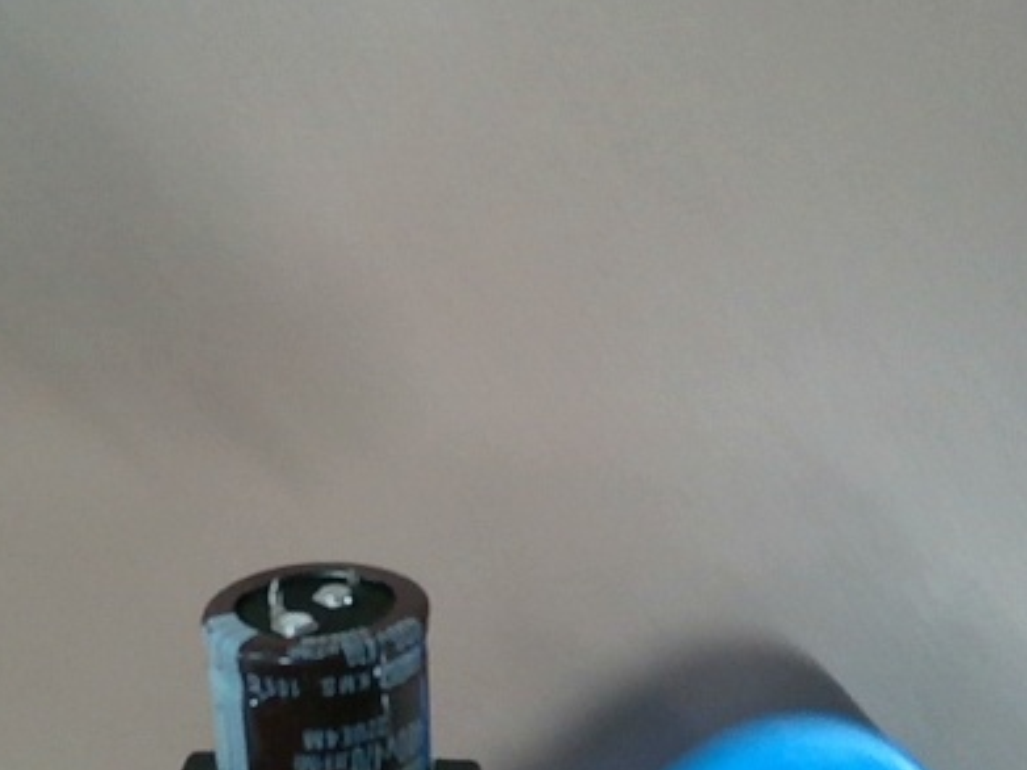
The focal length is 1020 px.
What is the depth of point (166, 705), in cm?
30.0
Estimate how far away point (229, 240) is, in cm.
26.4
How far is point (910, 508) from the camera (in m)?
0.26
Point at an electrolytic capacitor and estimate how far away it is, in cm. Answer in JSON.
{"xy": [319, 750], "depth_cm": 12.7}
